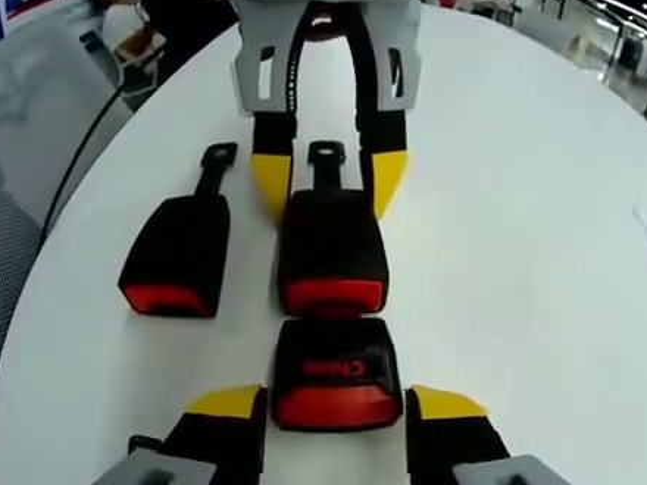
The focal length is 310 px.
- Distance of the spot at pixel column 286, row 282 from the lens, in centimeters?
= 14.1
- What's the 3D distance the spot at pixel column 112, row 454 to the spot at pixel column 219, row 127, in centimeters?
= 28.3
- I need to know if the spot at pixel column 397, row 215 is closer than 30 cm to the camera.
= Yep.
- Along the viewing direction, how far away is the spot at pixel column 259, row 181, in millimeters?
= 174
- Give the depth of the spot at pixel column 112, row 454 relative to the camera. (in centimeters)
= 10.2
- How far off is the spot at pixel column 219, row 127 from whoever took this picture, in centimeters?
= 28.0
